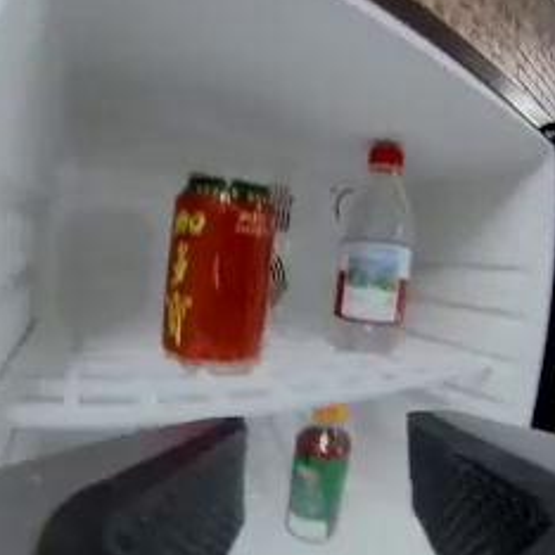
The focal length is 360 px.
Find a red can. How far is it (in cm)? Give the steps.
Position in the image: (219, 269)
Endpoints: (166, 266), (270, 277)
Span in the image = sqrt((270 - 166)^2 + (277 - 266)^2) = 105 px
Physical span ≈ 6.3 cm
Depth = focal length * physical span / span in the image = 360 * 6.3 / 105 = 21.6 cm
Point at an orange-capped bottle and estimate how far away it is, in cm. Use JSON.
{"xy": [319, 475], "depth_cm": 29.3}
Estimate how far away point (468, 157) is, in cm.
31.7
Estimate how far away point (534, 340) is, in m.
0.275
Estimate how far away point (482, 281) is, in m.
0.324
